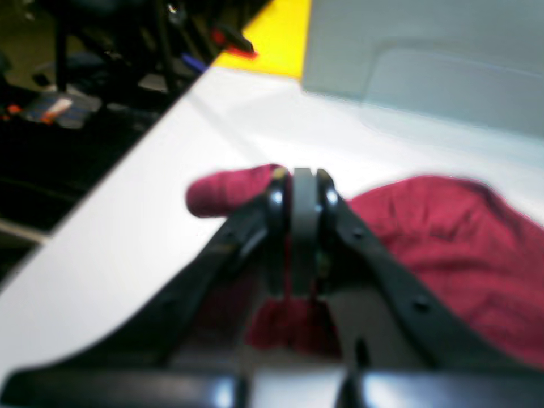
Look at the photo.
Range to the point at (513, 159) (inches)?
~16.1 inches

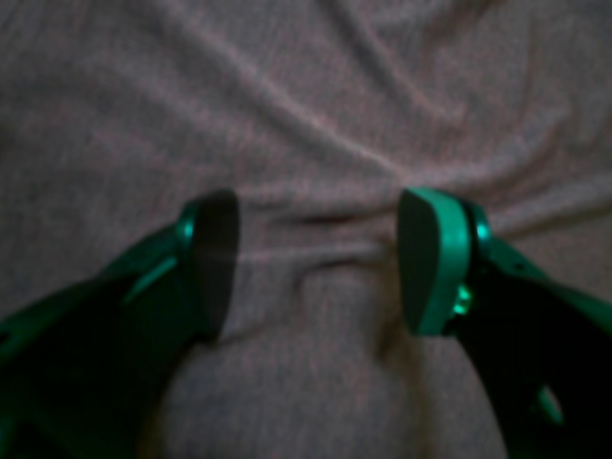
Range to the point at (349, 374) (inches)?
~5.3 inches

